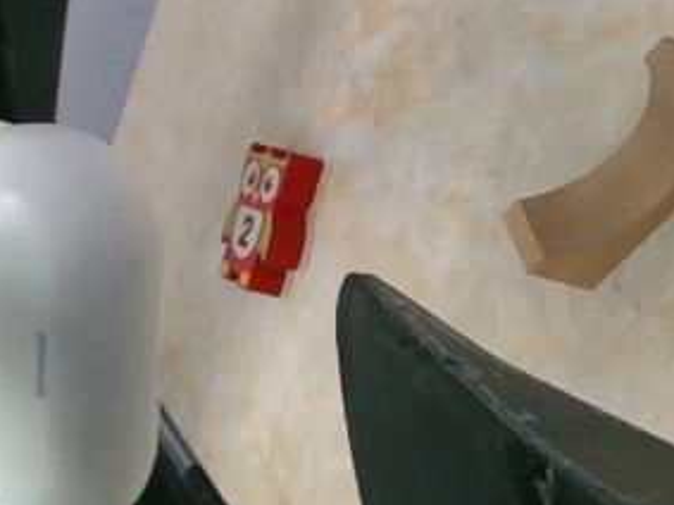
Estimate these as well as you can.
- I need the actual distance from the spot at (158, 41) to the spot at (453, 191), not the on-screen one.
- 396 mm
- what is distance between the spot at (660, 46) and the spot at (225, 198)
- 321 mm
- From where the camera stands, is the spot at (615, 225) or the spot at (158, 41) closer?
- the spot at (615, 225)
